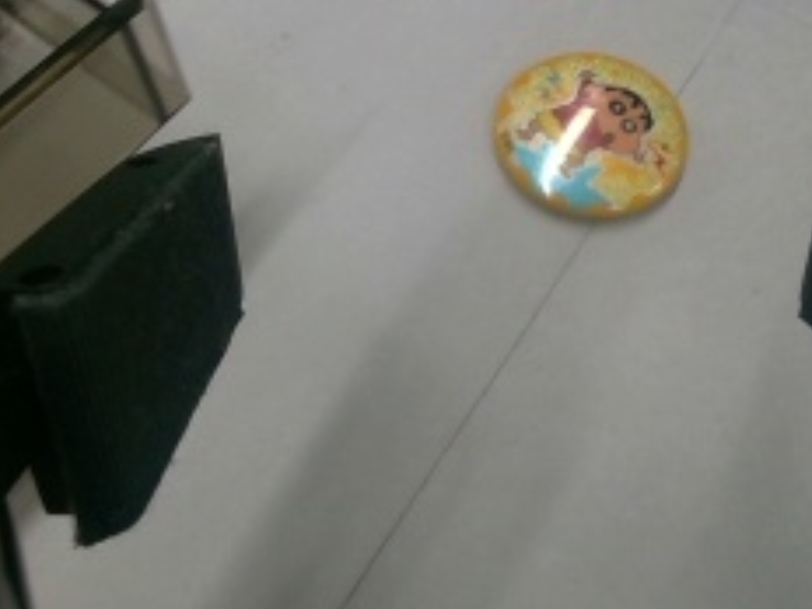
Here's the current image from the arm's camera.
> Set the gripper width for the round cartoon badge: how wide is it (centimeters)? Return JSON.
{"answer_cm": 4.3}
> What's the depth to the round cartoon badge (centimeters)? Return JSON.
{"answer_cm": 17.2}
